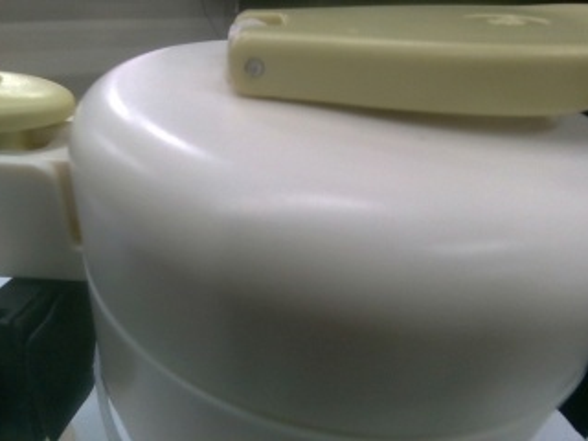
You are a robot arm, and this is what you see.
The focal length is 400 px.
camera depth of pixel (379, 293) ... 1.5 inches
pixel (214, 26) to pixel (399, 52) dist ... 61.2 inches
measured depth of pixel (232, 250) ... 1.5 inches
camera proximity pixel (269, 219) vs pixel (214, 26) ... Pixel (269, 219)
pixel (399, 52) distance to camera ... 1.9 inches
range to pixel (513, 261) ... 1.6 inches
